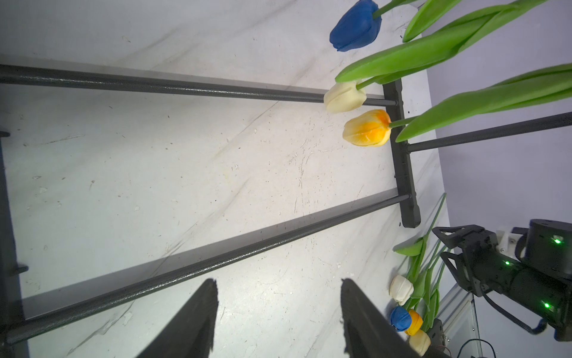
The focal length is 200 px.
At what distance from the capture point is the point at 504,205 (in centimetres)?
50.0

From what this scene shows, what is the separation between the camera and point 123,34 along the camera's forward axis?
20.7 centimetres

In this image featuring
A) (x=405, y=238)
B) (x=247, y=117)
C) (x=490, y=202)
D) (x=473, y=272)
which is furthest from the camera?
(x=490, y=202)

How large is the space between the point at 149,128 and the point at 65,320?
16.8cm

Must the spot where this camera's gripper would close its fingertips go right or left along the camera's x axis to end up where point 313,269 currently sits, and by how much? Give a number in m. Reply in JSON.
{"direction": "right", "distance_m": 0.049}

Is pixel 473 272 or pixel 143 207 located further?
pixel 473 272

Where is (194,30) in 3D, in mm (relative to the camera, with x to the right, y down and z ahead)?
(-105, -165, 242)

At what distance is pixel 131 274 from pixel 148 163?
10.4cm

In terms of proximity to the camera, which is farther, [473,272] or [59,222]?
[473,272]

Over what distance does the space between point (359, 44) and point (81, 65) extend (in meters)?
0.260

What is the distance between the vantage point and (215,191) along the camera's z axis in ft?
0.798

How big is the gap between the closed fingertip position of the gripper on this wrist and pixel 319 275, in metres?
0.246

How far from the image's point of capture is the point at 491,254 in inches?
13.63

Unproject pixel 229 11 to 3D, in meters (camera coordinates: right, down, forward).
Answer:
(-0.069, -0.205, 0.267)

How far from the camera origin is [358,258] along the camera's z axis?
362 mm

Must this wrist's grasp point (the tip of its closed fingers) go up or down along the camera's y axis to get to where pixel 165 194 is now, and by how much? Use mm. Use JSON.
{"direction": "up", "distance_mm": 32}

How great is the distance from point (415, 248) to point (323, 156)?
0.301 m

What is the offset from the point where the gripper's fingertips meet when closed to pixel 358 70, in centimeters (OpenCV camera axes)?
(5.5, -12.1, 4.8)

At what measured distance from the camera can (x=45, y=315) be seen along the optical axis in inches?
6.27

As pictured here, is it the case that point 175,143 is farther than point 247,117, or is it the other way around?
point 247,117

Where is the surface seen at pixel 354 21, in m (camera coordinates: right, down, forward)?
(0.062, -0.124, 0.172)

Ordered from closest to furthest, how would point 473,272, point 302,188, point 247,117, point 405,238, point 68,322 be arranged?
point 68,322 < point 247,117 < point 302,188 < point 473,272 < point 405,238

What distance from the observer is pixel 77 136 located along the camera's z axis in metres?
0.184

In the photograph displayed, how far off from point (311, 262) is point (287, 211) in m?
0.086

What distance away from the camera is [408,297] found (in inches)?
15.00

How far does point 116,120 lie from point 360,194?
368 millimetres

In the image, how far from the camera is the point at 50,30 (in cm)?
18.0
